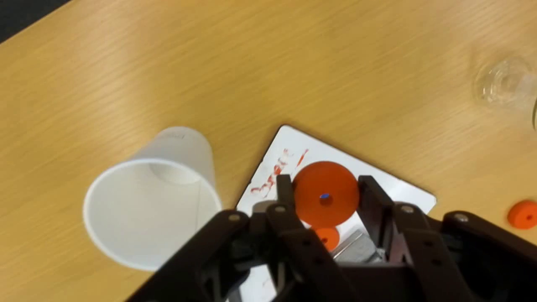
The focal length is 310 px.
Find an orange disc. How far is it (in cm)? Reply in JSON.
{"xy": [325, 183], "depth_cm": 16.2}
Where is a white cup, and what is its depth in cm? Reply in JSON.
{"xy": [152, 201], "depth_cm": 26.6}
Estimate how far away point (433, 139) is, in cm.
31.9
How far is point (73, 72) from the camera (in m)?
0.262
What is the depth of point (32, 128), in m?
0.279
